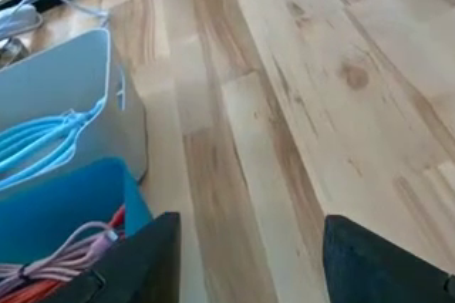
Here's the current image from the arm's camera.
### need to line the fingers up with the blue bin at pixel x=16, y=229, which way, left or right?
Left!

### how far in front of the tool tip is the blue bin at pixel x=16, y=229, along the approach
I'd say 21.6cm.

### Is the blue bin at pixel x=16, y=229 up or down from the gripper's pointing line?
The gripper should go down.

